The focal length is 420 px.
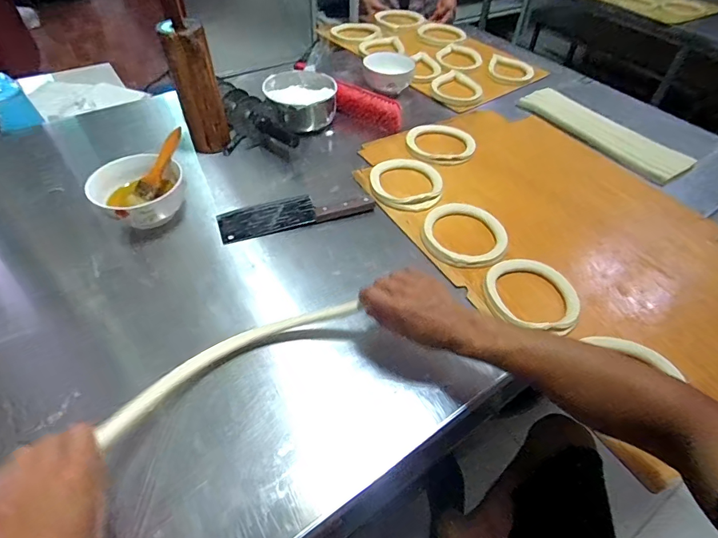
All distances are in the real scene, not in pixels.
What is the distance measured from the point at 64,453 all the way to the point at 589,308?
2.314 feet

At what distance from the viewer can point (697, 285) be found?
671mm

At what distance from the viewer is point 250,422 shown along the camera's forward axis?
1.767ft

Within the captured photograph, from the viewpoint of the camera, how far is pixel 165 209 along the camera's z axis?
80.1 cm

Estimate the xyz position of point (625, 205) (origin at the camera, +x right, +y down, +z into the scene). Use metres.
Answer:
(0.559, -0.133, 0.847)

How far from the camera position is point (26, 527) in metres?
0.339

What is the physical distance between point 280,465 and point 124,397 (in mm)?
235

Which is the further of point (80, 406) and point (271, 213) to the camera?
point (271, 213)

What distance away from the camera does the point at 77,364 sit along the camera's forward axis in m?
0.596

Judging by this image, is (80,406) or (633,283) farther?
(633,283)

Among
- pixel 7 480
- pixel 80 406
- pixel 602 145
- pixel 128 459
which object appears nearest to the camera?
pixel 7 480

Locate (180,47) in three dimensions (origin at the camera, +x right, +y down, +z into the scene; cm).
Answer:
(-32.2, -40.3, 76.9)

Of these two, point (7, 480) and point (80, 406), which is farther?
point (80, 406)

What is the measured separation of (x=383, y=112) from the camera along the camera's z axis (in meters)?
0.996

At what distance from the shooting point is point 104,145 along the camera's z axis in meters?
1.046

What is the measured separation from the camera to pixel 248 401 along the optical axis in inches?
22.03

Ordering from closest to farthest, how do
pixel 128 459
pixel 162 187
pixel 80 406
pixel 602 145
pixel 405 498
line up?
pixel 128 459 < pixel 80 406 < pixel 162 187 < pixel 602 145 < pixel 405 498

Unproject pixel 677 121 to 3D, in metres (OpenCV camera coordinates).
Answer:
(0.803, -0.373, 1.015)

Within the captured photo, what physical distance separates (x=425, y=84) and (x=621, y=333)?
2.748 feet

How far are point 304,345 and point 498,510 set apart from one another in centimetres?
77.3

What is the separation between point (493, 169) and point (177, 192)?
0.705 m

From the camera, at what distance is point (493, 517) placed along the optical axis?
103.2 cm

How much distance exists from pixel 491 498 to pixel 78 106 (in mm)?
1639
